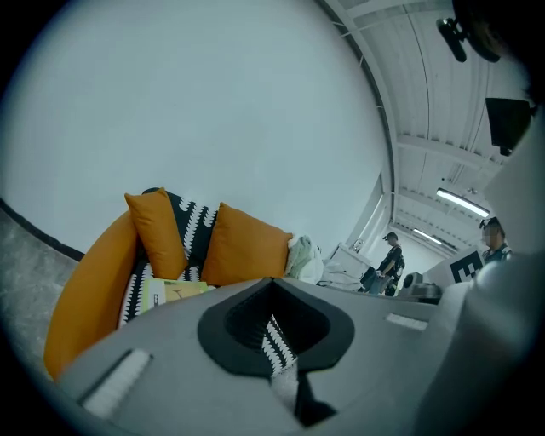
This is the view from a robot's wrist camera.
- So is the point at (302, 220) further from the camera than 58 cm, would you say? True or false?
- true
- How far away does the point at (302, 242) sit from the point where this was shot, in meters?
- It's 0.784 m away.
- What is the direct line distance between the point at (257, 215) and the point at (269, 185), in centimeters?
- It comes to 19.7 cm.
